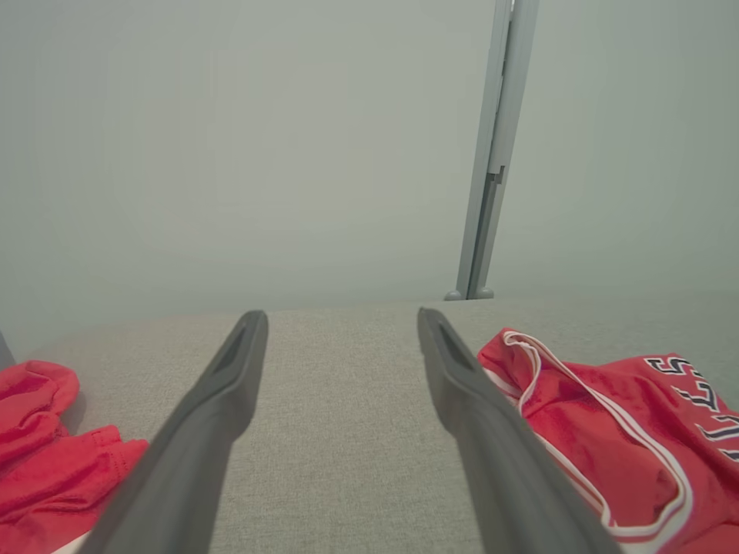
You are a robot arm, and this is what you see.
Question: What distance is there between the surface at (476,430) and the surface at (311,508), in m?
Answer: 0.215 m.

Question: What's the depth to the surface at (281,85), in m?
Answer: 0.624 m.

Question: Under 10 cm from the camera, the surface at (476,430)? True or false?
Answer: True.

